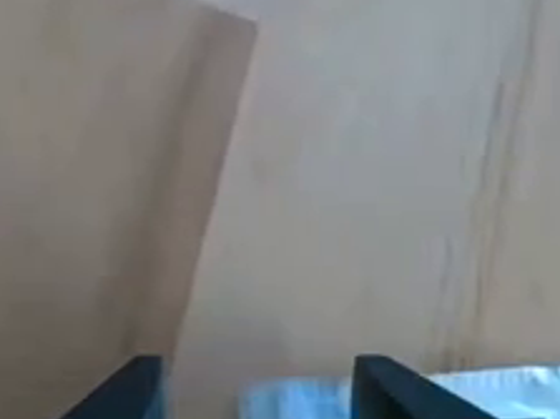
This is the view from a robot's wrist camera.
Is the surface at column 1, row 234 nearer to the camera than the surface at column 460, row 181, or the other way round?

surface at column 1, row 234

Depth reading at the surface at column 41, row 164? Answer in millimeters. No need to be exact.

114

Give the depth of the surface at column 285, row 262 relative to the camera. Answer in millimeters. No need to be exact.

121

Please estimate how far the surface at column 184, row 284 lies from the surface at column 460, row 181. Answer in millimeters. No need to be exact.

47

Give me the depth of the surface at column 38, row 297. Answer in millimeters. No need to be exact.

110

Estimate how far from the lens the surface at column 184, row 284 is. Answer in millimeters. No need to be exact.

116

